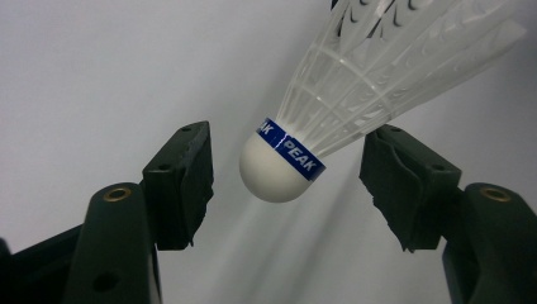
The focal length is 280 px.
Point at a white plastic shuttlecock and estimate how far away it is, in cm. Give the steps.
Pixel: (395, 50)
Opposite edges: (329, 21), (394, 116)
Span in pixels = sqrt((394 - 329)^2 + (116 - 21)^2) = 115 px
True span ≈ 3.2 cm
Depth = focal length * true span / span in pixels = 280 * 3.2 / 115 = 7.8 cm
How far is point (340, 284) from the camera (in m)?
0.15
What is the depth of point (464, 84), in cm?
19.7
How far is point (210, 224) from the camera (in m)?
0.17
